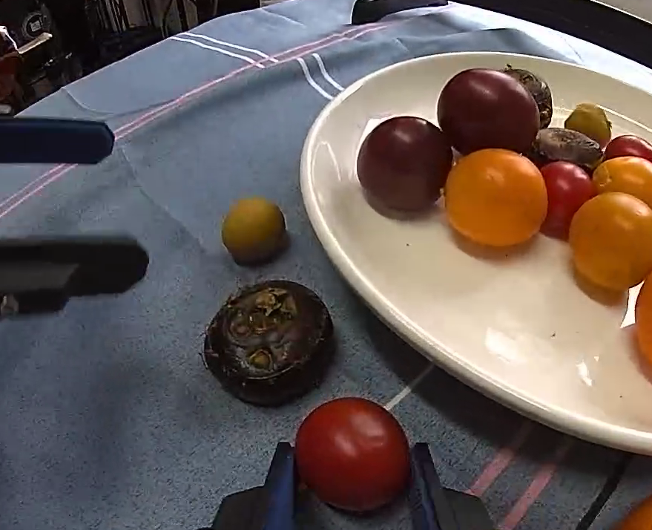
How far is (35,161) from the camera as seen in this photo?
147 millimetres

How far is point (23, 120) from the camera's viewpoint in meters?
0.137

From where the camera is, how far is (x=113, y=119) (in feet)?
1.022

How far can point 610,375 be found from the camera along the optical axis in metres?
0.127

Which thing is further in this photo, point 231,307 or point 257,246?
point 257,246

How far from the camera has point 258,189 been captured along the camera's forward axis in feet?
0.722

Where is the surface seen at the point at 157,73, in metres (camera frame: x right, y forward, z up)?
(-0.149, 0.362, 0.175)

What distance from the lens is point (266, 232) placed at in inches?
6.99

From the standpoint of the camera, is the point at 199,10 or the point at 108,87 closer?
the point at 108,87

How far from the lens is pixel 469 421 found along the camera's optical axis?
131mm

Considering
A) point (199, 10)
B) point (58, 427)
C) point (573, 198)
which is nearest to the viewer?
point (58, 427)

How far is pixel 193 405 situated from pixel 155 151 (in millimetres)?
166

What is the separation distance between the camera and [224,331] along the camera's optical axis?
0.140 metres

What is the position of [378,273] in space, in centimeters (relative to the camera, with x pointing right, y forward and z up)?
(1.8, 15.5, -0.3)

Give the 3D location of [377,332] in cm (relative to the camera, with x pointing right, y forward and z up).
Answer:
(1.8, 15.8, -2.4)

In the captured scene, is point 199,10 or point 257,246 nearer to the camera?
point 257,246

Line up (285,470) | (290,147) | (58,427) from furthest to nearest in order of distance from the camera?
(290,147)
(58,427)
(285,470)

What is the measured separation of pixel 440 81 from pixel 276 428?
212mm

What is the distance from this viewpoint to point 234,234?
178 millimetres

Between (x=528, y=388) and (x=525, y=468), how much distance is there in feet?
0.080

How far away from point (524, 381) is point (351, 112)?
14.7cm

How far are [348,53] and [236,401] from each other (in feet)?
0.897

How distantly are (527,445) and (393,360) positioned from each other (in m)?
0.053
